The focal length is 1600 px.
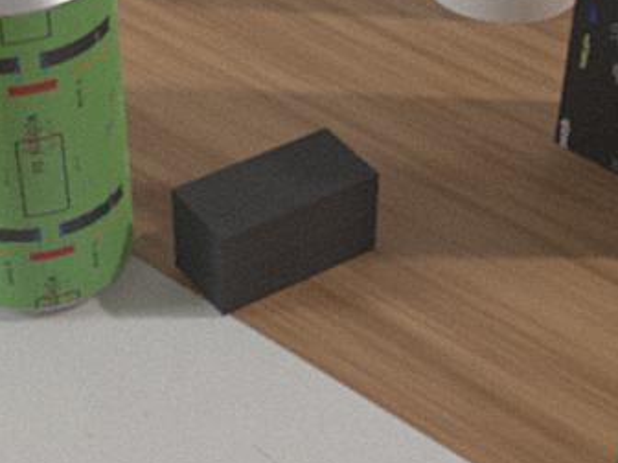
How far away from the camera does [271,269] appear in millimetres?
530

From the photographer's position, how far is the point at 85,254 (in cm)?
51.7

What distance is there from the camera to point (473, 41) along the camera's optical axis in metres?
0.656

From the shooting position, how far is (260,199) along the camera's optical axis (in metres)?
0.523

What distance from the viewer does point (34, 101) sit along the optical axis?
47.1 centimetres

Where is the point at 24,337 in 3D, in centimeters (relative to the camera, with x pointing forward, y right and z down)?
(52.1, -9.3, 3.5)

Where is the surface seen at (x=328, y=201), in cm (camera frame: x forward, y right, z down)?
(52.7, 0.6, -1.0)

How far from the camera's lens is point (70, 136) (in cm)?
48.5

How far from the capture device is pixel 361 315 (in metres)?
0.531

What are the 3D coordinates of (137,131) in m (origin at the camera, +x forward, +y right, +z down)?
(0.606, -0.065, -0.038)

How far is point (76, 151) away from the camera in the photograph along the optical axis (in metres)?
0.490

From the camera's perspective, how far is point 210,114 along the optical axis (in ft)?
2.017
